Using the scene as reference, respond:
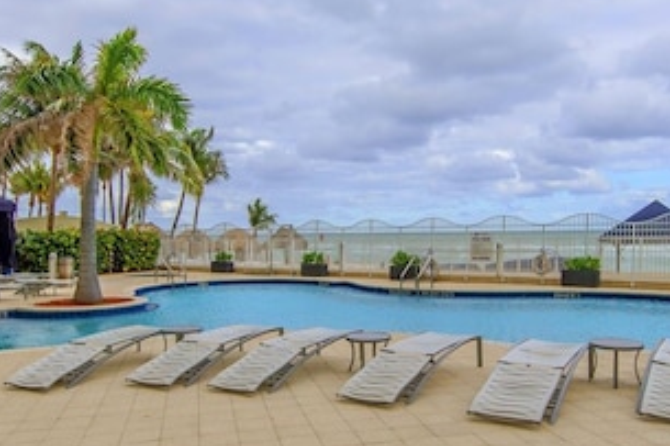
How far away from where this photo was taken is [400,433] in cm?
452

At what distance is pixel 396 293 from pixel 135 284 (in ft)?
22.2

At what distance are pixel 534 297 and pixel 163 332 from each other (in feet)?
32.1

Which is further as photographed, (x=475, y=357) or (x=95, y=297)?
(x=95, y=297)

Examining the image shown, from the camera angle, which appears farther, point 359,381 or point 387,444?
point 359,381

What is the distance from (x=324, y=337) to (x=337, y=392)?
125 cm

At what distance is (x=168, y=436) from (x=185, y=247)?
60.5 feet

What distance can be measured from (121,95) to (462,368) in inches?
344

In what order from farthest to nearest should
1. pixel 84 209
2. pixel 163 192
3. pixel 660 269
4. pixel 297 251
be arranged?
pixel 163 192 > pixel 297 251 > pixel 660 269 > pixel 84 209

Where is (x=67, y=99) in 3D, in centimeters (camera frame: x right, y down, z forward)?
(-491, -224, 1268)

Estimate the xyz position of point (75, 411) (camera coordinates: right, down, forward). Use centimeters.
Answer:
(-203, 149, 529)

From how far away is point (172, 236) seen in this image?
22402 mm

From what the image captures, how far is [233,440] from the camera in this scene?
4.45 meters

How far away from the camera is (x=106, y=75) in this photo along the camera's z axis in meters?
12.4

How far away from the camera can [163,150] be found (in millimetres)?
12859

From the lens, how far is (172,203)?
35257 mm

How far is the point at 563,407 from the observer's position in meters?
5.05

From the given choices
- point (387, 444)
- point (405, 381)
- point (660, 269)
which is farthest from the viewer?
point (660, 269)

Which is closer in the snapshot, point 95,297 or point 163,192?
point 95,297

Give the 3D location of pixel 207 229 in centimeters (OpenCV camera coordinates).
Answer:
(-422, 26, 2258)

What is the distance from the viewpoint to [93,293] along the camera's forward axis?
1303cm

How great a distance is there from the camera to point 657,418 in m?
4.59

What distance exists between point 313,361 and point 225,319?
586 centimetres
